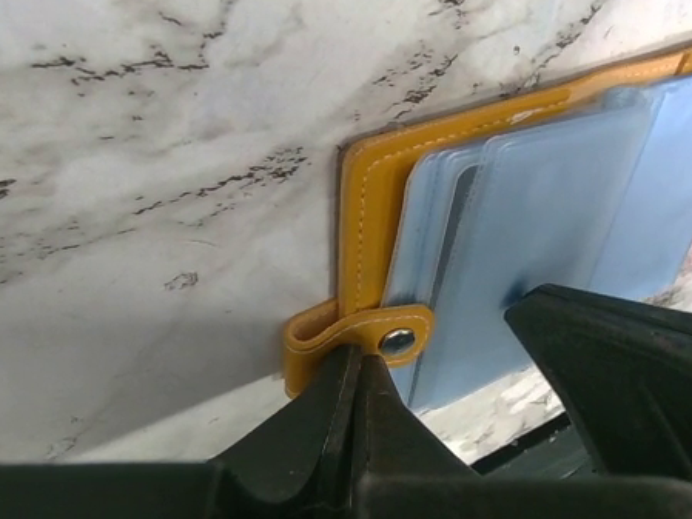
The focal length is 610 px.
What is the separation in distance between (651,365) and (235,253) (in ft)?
0.329

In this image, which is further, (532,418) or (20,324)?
(532,418)

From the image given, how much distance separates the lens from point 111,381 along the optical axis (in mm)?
119

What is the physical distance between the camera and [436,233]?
137mm

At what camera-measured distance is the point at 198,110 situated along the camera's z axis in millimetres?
96

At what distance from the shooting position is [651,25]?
0.147 meters

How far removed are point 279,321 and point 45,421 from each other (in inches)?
1.97

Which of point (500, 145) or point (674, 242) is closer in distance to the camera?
point (500, 145)

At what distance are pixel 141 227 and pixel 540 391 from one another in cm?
21.1

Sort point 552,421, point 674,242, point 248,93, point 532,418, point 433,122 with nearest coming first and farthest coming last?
point 248,93 → point 433,122 → point 674,242 → point 532,418 → point 552,421

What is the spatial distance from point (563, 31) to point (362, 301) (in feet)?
0.243

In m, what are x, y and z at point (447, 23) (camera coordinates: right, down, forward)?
(0.019, -0.043, 0.113)

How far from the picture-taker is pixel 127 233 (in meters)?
0.102

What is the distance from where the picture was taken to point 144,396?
4.99 inches

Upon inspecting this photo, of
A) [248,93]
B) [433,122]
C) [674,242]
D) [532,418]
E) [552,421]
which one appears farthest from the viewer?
[552,421]

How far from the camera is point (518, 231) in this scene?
0.497 feet

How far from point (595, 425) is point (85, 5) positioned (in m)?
0.145

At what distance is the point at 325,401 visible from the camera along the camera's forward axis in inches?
4.13

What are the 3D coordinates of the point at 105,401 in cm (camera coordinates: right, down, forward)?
(-4.8, 2.8, 12.2)

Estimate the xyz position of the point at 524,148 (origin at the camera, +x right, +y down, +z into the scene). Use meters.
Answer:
(0.040, -0.025, 0.134)

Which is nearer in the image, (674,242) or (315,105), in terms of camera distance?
(315,105)

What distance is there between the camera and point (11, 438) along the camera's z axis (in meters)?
0.114
